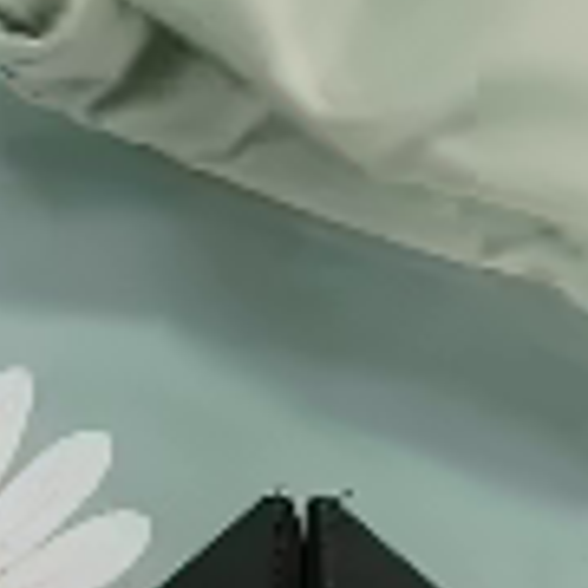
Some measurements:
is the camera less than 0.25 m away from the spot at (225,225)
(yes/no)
no
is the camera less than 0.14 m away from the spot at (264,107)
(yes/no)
no
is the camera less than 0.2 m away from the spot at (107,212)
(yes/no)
no
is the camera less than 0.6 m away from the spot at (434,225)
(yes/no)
yes
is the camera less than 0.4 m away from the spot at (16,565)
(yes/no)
yes
